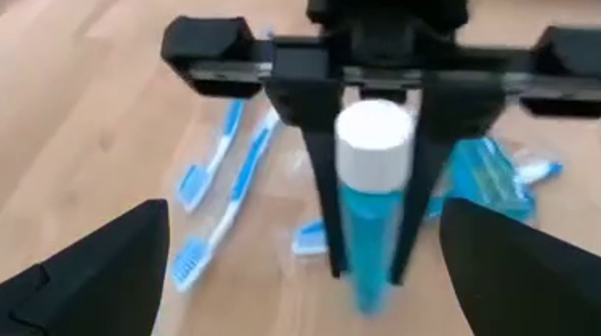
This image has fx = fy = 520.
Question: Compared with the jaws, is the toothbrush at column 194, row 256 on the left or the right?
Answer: left

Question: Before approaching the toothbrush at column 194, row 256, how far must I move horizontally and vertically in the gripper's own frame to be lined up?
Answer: 45 millimetres to the left, then 119 millimetres down

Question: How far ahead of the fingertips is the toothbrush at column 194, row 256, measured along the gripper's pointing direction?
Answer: 160 millimetres

